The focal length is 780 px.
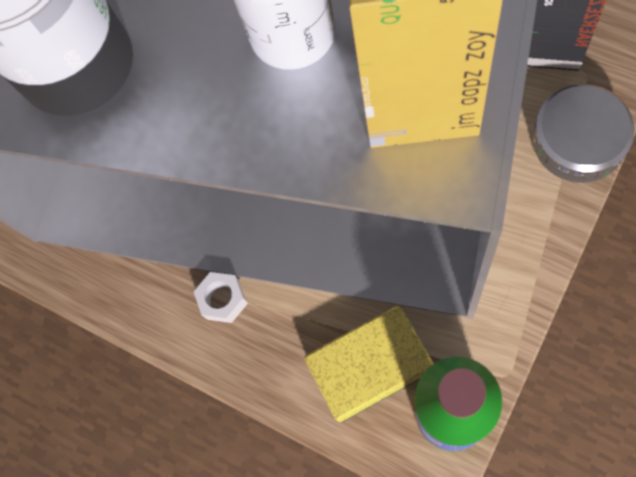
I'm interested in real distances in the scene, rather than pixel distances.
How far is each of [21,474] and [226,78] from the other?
1.319 metres

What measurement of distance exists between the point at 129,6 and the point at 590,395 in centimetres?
123.5

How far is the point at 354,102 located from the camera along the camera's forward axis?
0.469 m

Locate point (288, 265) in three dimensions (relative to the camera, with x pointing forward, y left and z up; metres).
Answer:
(0.700, 0.026, -0.024)

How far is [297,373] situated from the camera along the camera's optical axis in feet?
2.225

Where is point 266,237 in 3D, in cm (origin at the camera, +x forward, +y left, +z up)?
(71.0, 4.6, 0.1)

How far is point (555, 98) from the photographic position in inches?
26.93

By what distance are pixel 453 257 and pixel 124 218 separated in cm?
30.5

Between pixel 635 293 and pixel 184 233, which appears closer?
pixel 184 233

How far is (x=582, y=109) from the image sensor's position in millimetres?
678

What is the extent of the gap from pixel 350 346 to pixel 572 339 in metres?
0.979

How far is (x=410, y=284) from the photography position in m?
0.680

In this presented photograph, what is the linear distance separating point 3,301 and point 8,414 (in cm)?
23.7

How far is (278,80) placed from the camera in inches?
18.90

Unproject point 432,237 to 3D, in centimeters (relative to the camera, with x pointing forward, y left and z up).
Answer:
(69.1, -10.2, 0.1)

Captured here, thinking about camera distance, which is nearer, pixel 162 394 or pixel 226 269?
pixel 226 269

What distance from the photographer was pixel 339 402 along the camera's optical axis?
635 millimetres

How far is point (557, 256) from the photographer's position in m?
0.680

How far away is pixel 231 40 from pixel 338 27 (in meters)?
0.068

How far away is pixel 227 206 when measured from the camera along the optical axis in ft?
2.376
